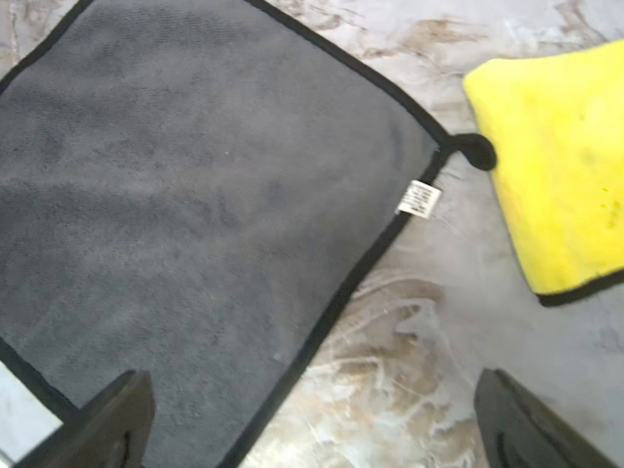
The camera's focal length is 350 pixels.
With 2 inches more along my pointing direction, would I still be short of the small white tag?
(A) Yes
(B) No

(A) Yes

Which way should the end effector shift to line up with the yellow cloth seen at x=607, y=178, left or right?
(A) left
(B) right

(B) right

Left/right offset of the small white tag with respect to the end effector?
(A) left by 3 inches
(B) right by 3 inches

(B) right by 3 inches

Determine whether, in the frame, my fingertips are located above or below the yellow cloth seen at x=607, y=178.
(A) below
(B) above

(A) below

